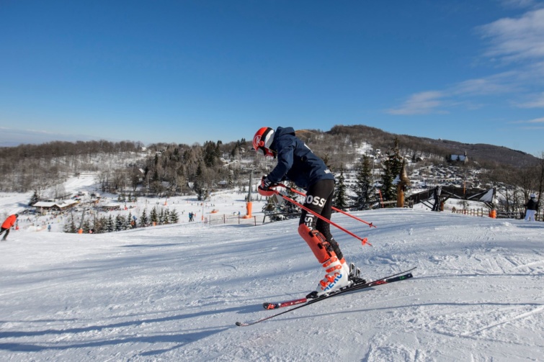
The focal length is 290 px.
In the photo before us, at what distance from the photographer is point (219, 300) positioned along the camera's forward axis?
163 inches

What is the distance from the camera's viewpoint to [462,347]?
223 cm

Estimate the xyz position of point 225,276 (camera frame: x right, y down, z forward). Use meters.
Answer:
(-0.89, 1.82, 5.55)

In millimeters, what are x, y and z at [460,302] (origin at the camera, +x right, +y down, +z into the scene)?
(1931, 1250, 3000)

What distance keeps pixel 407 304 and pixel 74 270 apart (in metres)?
8.14

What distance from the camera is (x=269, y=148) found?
3.82 metres

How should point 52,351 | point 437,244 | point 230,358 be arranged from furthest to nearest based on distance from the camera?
point 437,244
point 52,351
point 230,358

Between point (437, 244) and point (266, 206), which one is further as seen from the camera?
point (266, 206)

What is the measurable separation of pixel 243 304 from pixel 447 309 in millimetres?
2353

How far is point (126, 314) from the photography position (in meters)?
4.07

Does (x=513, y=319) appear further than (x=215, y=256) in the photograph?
No

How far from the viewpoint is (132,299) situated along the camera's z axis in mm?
4699

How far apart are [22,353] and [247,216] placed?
71.0 feet

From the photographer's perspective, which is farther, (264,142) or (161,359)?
(264,142)

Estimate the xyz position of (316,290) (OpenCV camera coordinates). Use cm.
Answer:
(54, 131, 350)

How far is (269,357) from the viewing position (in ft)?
8.13

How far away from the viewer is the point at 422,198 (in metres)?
26.6

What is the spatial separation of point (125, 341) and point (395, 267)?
375cm

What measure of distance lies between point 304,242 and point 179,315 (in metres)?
4.37

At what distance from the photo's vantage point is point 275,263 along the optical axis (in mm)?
6039

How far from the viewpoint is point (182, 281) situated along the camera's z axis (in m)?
5.56

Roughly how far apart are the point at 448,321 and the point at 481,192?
88.2 feet

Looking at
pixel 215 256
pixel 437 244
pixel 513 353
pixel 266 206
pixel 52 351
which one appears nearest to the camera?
pixel 513 353
